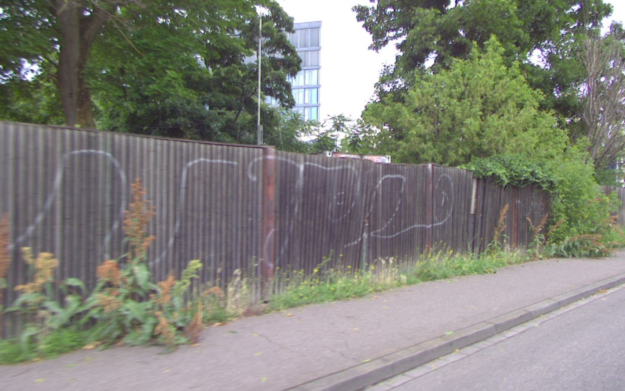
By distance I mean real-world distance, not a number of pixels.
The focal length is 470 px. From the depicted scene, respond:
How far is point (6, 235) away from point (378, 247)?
5.41 m

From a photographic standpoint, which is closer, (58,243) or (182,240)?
(58,243)

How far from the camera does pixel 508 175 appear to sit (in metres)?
10.2

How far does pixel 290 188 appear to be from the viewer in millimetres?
6526

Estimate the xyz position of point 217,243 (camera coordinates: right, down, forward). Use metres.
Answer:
(-1.18, 0.57, 5.76)

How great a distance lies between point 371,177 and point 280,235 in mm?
1936

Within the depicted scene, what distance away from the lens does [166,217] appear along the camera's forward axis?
17.3 feet

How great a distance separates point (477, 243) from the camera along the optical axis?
409 inches

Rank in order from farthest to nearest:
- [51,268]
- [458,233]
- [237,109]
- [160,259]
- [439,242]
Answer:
[237,109] → [458,233] → [439,242] → [160,259] → [51,268]

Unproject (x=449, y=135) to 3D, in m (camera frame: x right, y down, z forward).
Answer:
(5.03, -2.10, 17.34)

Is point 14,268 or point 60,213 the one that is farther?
point 60,213

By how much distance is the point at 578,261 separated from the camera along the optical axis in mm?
10708

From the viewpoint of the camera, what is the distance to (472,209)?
1015 centimetres

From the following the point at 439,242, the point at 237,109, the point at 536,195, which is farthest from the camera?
the point at 237,109

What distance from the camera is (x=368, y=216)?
25.6ft

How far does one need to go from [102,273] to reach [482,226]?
27.3 feet

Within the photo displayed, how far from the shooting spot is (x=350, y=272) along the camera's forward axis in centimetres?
749

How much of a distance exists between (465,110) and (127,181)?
12298 millimetres

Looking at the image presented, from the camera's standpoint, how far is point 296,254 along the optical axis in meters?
6.61

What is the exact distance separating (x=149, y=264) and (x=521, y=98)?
49.7 ft

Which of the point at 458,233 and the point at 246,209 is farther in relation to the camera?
the point at 458,233

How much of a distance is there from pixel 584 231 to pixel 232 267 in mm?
11429

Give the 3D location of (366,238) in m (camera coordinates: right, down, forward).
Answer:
(0.88, 0.68, 7.74)
